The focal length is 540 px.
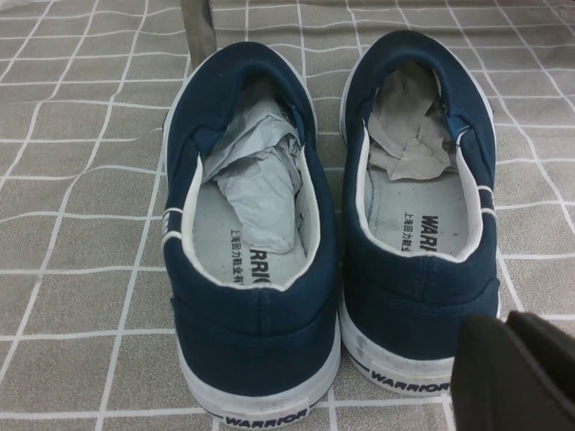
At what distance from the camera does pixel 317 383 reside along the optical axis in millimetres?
206

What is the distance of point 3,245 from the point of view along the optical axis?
0.296 m

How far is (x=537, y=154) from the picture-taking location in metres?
0.345

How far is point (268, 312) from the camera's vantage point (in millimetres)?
173

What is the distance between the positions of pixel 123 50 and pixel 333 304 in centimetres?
35.2

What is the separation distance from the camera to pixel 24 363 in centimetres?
24.5

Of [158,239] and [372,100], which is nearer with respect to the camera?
[372,100]

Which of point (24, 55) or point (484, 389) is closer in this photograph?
point (484, 389)

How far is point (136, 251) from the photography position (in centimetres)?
29.3

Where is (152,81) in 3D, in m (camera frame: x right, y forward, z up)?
(-0.105, 0.424, 0.105)

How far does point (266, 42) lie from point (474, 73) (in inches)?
6.77

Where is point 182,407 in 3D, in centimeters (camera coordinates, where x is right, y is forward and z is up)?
(-4.4, 22.9, -8.1)

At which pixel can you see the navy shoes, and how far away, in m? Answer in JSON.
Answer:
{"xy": [329, 239], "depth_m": 0.206}

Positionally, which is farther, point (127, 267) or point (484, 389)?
point (127, 267)

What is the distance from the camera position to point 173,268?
0.644 ft

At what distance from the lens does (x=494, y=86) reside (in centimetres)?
40.8

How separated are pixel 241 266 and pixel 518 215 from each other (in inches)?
6.46

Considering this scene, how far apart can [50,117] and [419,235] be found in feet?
0.907
